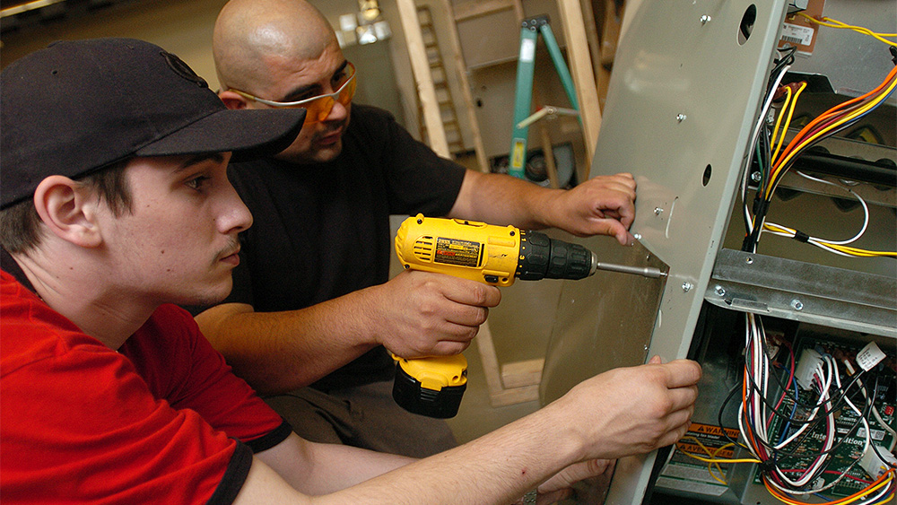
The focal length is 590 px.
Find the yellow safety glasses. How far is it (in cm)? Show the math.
Location: (317, 101)
Opposite edges: (231, 91), (354, 91)
Size in the image = 354 − 231 = 123 px
Real size ≈ 15.3 cm
Distance = focal length × real size / size in the image = 590 × 15.3 / 123 = 73.4 cm
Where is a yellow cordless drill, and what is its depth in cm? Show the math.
Location: (487, 268)
Opposite edges: (393, 397), (530, 230)
Size in the image = √((530 − 393)² + (397 − 230)²) = 216 px
Real size ≈ 20.4 cm
Distance = focal length × real size / size in the image = 590 × 20.4 / 216 = 55.7 cm
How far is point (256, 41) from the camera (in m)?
0.694
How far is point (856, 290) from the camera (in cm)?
48.6
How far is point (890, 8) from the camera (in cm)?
62.0
